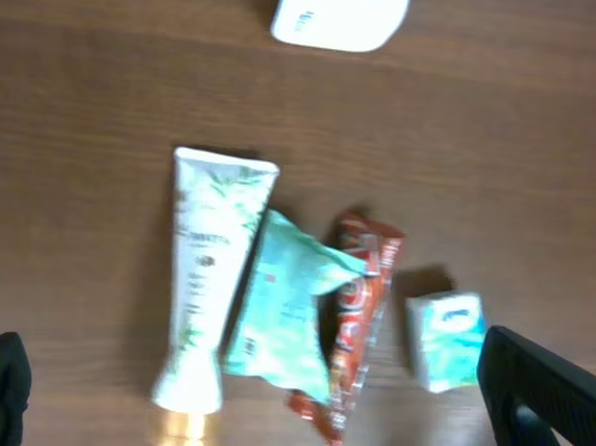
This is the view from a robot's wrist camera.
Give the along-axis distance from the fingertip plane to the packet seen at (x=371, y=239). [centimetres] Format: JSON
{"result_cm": 23.6}
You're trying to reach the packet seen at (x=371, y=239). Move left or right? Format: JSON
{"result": "right"}
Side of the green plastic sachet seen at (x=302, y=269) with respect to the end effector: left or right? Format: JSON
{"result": "right"}
